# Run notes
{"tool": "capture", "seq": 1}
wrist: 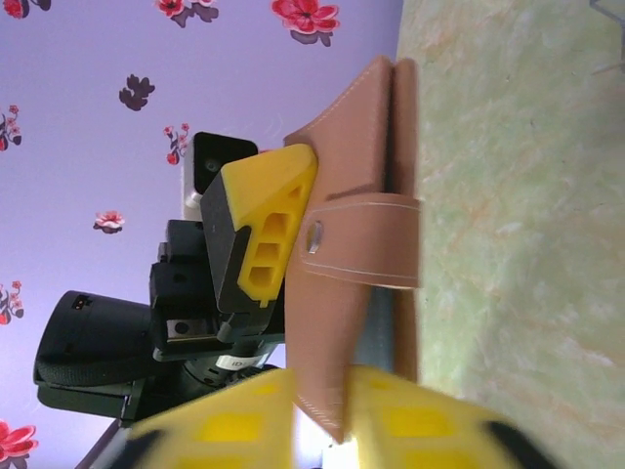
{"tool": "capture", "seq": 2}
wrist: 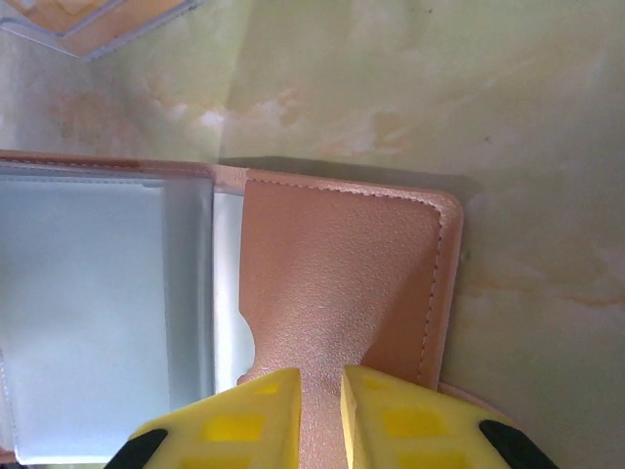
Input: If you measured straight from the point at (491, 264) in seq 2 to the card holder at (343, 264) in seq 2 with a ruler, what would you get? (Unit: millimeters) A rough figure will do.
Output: It comes to 33 mm.
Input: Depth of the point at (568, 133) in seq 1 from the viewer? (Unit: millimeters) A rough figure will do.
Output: 282 mm, roughly.
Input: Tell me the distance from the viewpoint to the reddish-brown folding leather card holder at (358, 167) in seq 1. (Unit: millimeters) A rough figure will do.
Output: The reddish-brown folding leather card holder at (358, 167) in seq 1 sits about 98 mm away.
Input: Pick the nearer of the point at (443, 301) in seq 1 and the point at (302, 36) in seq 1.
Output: The point at (443, 301) in seq 1, by the look of it.
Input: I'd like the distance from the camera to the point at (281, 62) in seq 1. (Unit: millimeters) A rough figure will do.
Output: The point at (281, 62) in seq 1 sits about 648 mm away.
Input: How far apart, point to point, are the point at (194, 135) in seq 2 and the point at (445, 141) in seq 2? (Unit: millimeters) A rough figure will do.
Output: My estimate is 85 mm.
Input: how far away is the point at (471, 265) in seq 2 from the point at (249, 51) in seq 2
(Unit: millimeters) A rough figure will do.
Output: Close to 83 mm.
